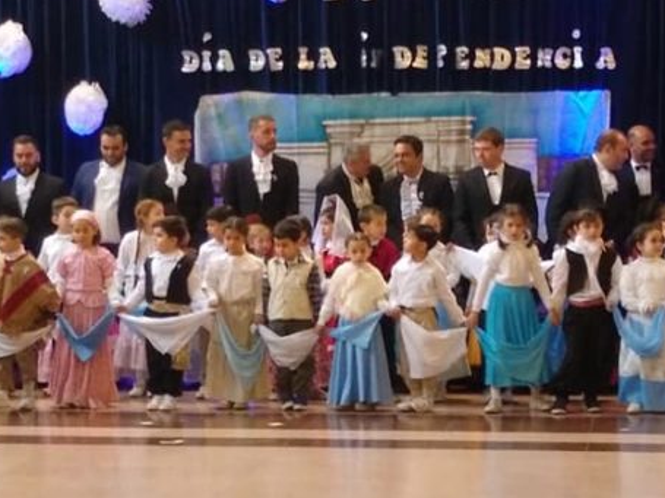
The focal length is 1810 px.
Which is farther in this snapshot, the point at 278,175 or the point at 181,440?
the point at 278,175

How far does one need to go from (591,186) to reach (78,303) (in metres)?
3.25

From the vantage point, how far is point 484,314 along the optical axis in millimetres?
10964

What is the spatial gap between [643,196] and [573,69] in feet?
3.70

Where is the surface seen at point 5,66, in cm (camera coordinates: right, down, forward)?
(-228, -127, 1261)

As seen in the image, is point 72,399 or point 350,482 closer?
point 350,482

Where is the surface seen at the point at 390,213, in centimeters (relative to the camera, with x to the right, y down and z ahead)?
(37, -22, 1156)

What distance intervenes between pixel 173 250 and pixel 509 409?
2.23m

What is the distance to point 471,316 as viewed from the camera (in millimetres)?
10629

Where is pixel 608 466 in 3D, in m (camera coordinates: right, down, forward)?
(1.30, 1.02, 8.51)

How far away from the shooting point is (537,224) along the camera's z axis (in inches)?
464

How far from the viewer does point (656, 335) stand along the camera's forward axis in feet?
34.1

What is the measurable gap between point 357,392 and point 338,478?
2.53 meters

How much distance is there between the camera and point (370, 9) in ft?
40.4

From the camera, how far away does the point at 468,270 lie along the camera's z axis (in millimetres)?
11064

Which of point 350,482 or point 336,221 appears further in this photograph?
point 336,221

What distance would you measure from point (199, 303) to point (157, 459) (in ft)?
7.20

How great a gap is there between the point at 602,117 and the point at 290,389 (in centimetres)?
296

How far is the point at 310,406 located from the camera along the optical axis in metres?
10.9

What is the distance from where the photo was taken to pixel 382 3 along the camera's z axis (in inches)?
484

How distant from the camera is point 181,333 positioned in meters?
10.8
